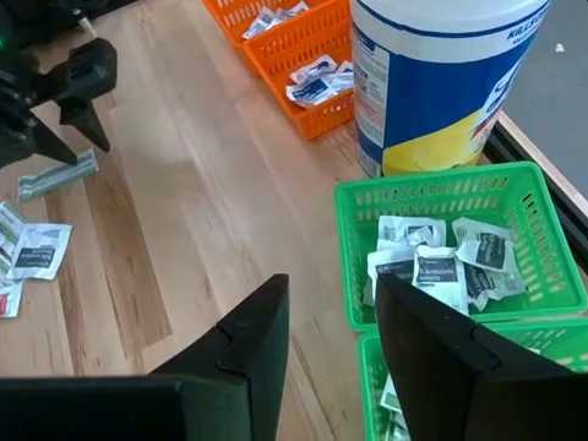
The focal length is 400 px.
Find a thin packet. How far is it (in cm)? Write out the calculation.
Pixel: (437, 277)
Endpoints: (413, 277), (463, 281)
Apparent size = √((463 − 413)² + (281 − 277)²) = 50 px
Actual size ≈ 3.9 cm
Distance from the camera = focal length × actual size / apparent size = 400 × 3.9 / 50 = 31.2 cm
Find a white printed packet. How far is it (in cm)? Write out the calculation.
Pixel: (41, 249)
Endpoints: (32, 277), (47, 225)
Apparent size = √((47 − 32)² + (277 − 225)²) = 54 px
Actual size ≈ 5.3 cm
Distance from the camera = focal length × actual size / apparent size = 400 × 5.3 / 54 = 39.3 cm
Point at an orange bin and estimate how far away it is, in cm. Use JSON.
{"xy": [312, 36], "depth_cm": 41.2}
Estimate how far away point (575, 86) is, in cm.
139.4
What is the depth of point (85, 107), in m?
0.350
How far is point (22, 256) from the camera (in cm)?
37.8
